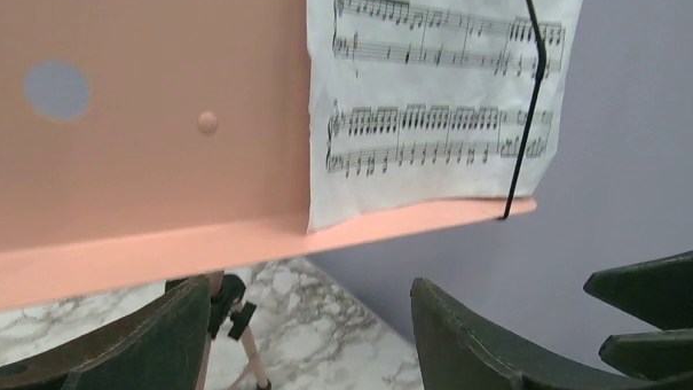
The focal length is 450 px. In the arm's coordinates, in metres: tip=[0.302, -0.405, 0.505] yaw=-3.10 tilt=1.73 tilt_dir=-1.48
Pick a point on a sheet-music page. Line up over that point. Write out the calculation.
Sheet-music page: pixel (422, 40)
Going straight down, the gripper lands: below the image
Gap right in the image ~ 0.042 m
Gap up in the image ~ 0.141 m
Image right, in the arm's axes = (cos(yaw), sin(yaw)) = (cos(-3.10), sin(-3.10)) = (-0.999, -0.042)
Image up, in the arm's axes = (-sin(yaw), cos(yaw)) = (0.042, -0.999)
Move = gap right * image right + gap up * image up = 0.042 * (-0.999, -0.042) + 0.141 * (0.042, -0.999) = (-0.036, -0.143) m
Target = tip + move = (0.302, -0.405) + (-0.036, -0.143) = (0.266, -0.548) m
Length of the move = sqrt((-0.036)**2 + (-0.143)**2) = 0.147 m
Lined up before moving (within 0.02 m)? 0.147 >= 0.02, so no
